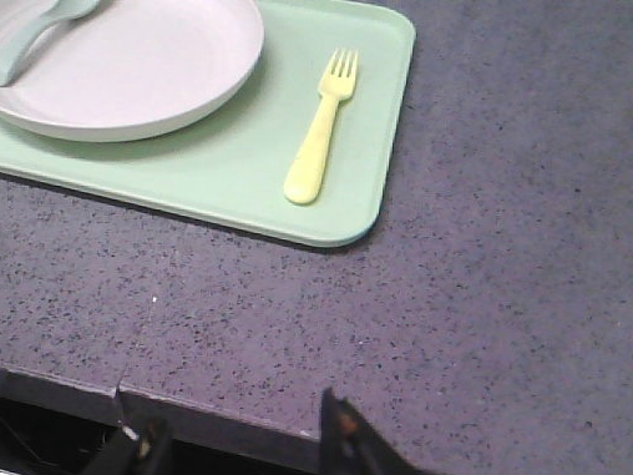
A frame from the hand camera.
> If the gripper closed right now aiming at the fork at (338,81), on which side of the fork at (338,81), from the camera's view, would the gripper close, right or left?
left
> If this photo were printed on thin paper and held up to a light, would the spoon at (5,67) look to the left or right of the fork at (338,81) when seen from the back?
right
